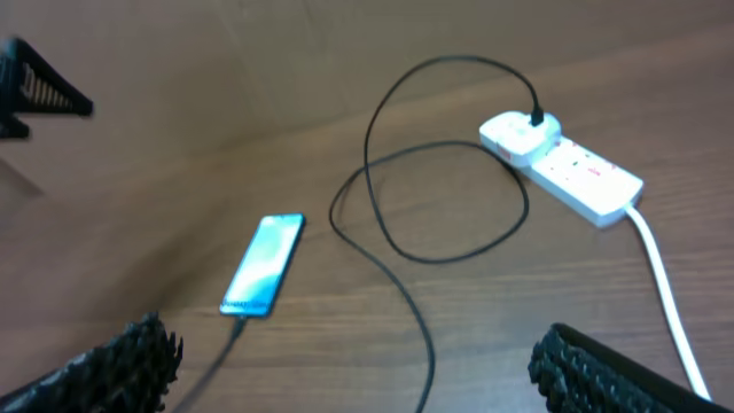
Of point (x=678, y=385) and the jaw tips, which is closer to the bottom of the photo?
point (x=678, y=385)
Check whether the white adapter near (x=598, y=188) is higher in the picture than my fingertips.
yes
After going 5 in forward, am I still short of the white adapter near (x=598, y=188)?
yes
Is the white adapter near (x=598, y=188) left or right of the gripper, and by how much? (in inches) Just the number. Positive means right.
10
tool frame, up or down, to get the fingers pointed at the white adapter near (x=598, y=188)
down
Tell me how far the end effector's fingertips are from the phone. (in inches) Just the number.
16
